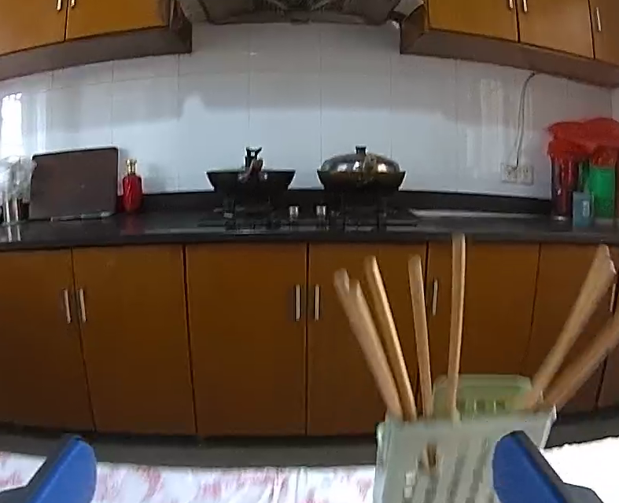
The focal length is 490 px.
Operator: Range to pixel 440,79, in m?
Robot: Approx. 2.002 meters
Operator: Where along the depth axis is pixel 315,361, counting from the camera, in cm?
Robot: Approx. 154.4 centimeters
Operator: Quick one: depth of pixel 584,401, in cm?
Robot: Approx. 165.0 centimeters
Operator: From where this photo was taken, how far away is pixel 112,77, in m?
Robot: Approx. 1.915 meters
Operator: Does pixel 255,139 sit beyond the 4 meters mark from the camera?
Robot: Nope
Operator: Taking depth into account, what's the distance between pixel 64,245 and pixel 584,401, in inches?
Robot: Approx. 79.3 inches
